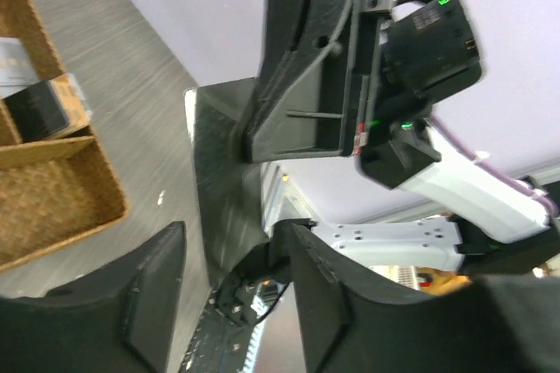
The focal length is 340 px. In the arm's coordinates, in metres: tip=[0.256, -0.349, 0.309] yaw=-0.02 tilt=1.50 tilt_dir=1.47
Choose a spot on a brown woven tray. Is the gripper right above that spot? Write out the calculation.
Brown woven tray: at (12, 198)
Where the gripper would land: (231, 230)
Error right in the picture ~ -0.045 m
Error up in the picture ~ 0.122 m
Picture right, in the arm's axes = (cos(yaw), sin(yaw)) = (cos(-0.02), sin(-0.02)) = (1.000, -0.020)
Picture up, in the arm's axes = (-sin(yaw), cos(yaw)) = (0.020, 1.000)
Move = error right * picture right + error up * picture up = -0.045 * (1.000, -0.020) + 0.122 * (0.020, 1.000) = (-0.043, 0.123) m
Target = tip + move = (0.256, -0.349) + (-0.043, 0.123) = (0.213, -0.226) m
Length of the move = sqrt((-0.043)**2 + 0.123**2) = 0.130 m
Lined up (within 0.02 m)? 0.130 >= 0.02, so no
